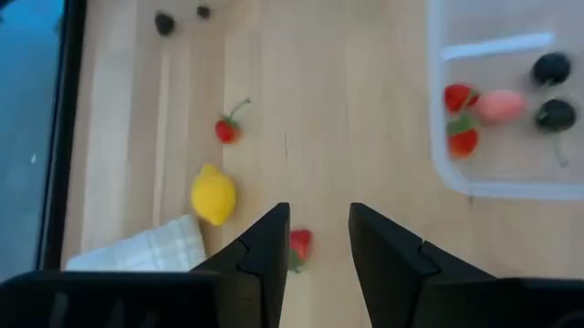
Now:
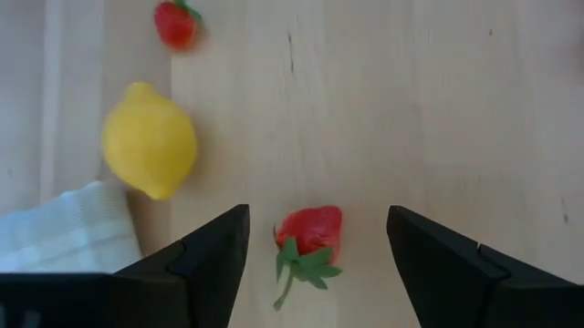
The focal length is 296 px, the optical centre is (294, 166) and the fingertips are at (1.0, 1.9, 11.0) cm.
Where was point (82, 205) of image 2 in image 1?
[180, 227]
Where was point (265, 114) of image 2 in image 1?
[271, 176]
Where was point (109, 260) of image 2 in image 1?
[193, 256]
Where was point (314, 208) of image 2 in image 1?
[294, 229]
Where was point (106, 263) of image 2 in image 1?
[191, 258]
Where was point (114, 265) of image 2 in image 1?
[195, 259]
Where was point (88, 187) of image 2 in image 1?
[183, 217]
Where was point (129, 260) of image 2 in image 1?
[202, 256]
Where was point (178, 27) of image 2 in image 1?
[227, 134]
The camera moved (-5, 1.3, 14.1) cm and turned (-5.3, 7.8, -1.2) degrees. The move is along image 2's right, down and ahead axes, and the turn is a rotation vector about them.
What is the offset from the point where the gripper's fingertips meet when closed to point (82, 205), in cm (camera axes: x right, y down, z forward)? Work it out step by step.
Match in image 1: (180, 227)
Lens distortion: small
With the camera's turn undone = (180, 227) rotated by (5.3, -7.8, 1.2) degrees = (132, 199)
Disparity in x = 132 − 82 = 50 px
Pixels from centre = 132 − 294 = -162 px
Depth = (focal length × move right − pixels from centre × move ahead) / disparity = (296 × (-5) − (-162) × 14.1) / 50 = (-1480 − (-2284.2)) / 50 = 804.2 / 50 = 16.1 cm
Right of the camera = (x − centre x) × depth / focal length = (82 − 294) × 16.1 / 296 = -11.5 cm
Down from the camera = (y − centre y) × depth / focal length = (205 − 166) × 16.1 / 296 = 2.1 cm
From the fingertips = (right, down, depth) − fingertips = (-11.5, 2.1, 16.1) − (1.0, 1.9, 11.0) = (-12.5, 0.2, 5.1) cm
If I closed now, would that point be between the fingertips? no
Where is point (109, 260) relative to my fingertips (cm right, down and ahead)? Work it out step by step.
Match in image 1: (193, 256)
Lens distortion: small
With the camera's turn undone = (193, 256) rotated by (5.3, -7.8, 1.2) degrees = (147, 228)
Disparity in x = 147 − 109 = 38 px
Pixels from centre = 147 − 294 = -147 px
Depth = (focal length × move right − pixels from centre × move ahead) / disparity = (296 × (-5) − (-147) × 14.1) / 38 = (-1480 − (-2072.7)) / 38 = 592.7 / 38 = 15.6 cm
Right of the camera = (x − centre x) × depth / focal length = (109 − 294) × 15.6 / 296 = -9.8 cm
Down from the camera = (y − centre y) × depth / focal length = (260 − 166) × 15.6 / 296 = 5.0 cm
From the fingertips = (right, down, depth) − fingertips = (-9.8, 5.0, 15.6) − (1.0, 1.9, 11.0) = (-10.8, 3.1, 4.6) cm
If I closed now, would that point be between the fingertips? no
